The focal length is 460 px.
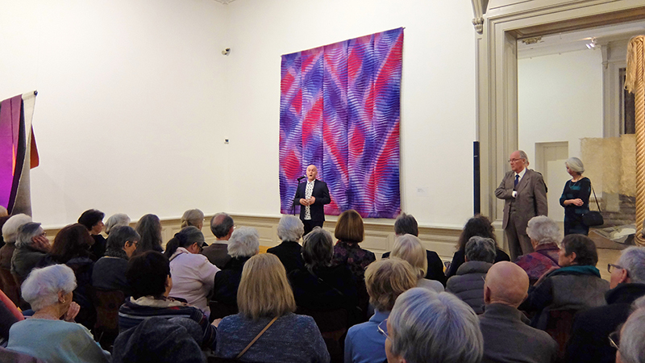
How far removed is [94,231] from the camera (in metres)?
4.22

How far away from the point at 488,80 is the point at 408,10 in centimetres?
169

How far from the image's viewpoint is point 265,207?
27.7 ft

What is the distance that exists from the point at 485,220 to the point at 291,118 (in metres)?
4.89

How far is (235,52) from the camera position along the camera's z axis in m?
8.89

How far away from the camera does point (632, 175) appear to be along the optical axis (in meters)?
9.27

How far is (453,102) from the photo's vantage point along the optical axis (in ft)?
20.4

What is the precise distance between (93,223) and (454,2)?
205 inches

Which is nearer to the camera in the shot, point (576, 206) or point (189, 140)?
point (576, 206)

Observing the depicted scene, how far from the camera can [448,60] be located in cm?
626

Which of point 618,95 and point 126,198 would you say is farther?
point 618,95

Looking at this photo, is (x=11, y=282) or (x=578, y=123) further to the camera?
(x=578, y=123)

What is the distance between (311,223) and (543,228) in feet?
12.7

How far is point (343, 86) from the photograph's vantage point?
7312mm

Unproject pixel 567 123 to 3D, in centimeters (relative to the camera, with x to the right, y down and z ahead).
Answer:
(558, -131, 1046)

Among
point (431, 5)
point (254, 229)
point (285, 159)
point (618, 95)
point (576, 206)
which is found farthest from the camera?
point (618, 95)

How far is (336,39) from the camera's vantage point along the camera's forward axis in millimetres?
7473

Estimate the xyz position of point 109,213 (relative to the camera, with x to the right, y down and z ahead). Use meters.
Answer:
(-3.38, 0.50, 7.26)

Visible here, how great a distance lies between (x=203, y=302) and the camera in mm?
3105

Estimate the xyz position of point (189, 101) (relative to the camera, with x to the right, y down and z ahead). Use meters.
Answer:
(-2.44, -1.47, 8.39)

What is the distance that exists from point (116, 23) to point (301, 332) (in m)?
7.06

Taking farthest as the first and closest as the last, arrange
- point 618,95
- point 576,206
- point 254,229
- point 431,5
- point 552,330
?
1. point 618,95
2. point 431,5
3. point 576,206
4. point 254,229
5. point 552,330

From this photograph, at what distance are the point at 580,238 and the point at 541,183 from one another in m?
2.93
